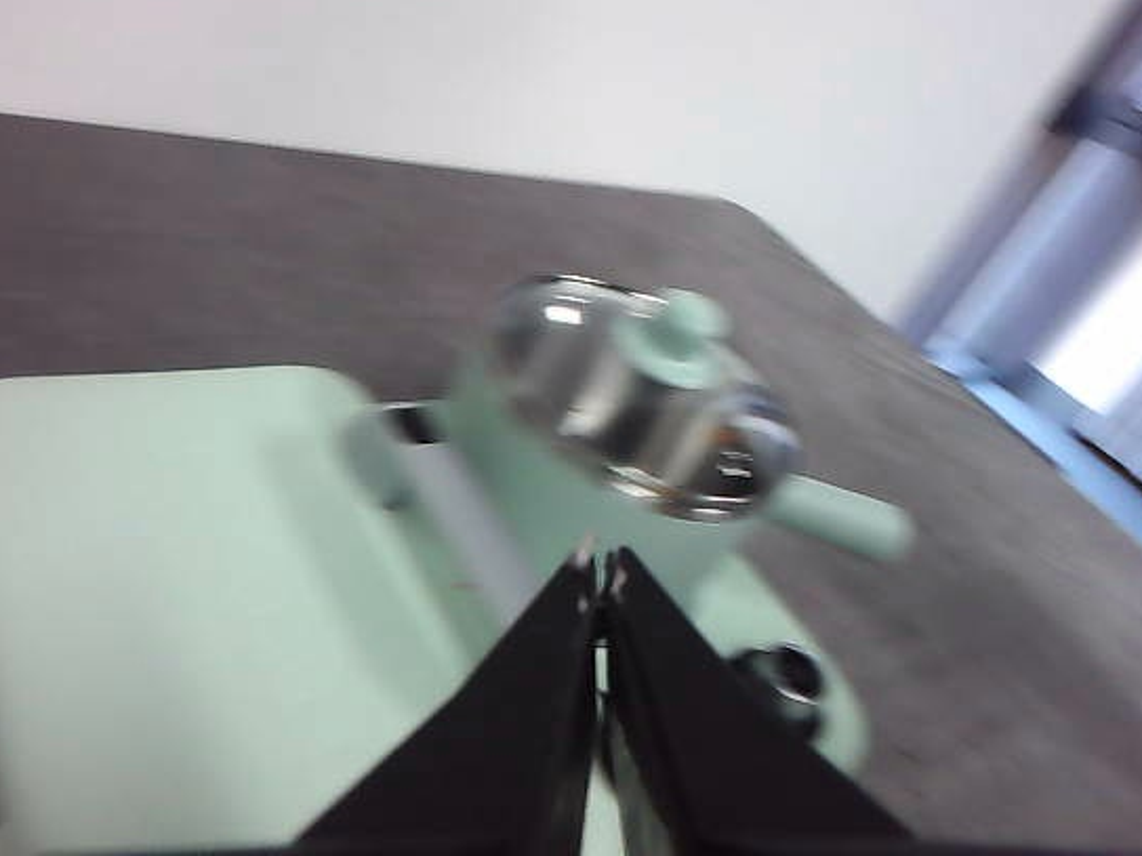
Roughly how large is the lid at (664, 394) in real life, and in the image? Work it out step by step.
True size ≈ 15.1 cm
Opposite edges: (504, 297), (788, 470)
Apparent size = √((788 − 504)² + (470 − 297)²) = 333 px
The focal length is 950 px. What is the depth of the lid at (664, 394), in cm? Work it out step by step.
Distance from the camera = focal length × true size ÷ apparent size = 950 × 15.1 ÷ 333 = 43.1 cm
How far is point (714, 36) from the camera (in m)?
1.001
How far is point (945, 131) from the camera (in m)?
1.397
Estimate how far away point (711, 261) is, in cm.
100.6
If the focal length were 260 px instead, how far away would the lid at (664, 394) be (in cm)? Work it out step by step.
Distance from the camera = focal length × true size ÷ apparent size = 260 × 15.1 ÷ 333 = 11.8 cm
